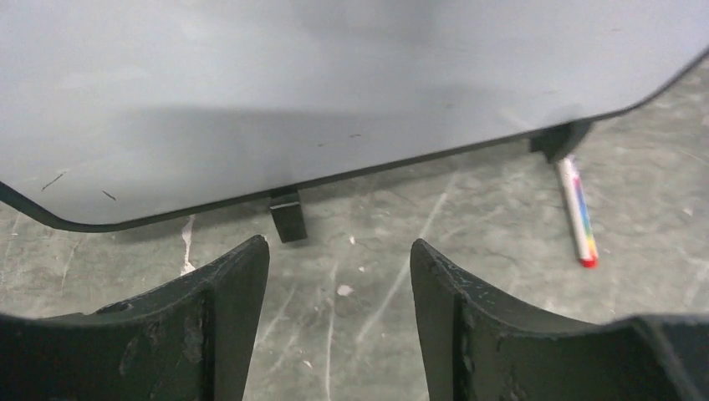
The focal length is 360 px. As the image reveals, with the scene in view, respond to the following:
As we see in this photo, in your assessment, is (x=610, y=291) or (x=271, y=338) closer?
(x=271, y=338)

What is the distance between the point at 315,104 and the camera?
122mm

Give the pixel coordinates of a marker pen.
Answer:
[578, 222]

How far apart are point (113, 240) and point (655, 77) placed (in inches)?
10.88

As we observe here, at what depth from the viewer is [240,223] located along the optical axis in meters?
0.184

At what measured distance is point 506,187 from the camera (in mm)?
223

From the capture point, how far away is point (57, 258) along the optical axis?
16.4cm

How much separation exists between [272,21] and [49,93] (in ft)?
0.191

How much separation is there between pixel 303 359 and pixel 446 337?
0.131 m

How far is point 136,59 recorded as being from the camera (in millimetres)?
88

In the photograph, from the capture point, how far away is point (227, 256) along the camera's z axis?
0.116m

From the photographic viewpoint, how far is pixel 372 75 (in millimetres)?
118

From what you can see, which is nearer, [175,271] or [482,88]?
[482,88]

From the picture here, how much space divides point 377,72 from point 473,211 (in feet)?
0.425

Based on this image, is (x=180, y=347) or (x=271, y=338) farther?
(x=271, y=338)

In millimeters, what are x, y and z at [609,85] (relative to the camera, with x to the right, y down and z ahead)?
(124, -57, 173)

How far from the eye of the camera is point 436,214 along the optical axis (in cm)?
21.2

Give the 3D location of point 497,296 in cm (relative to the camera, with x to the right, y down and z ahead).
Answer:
(3.5, 2.3, 8.7)
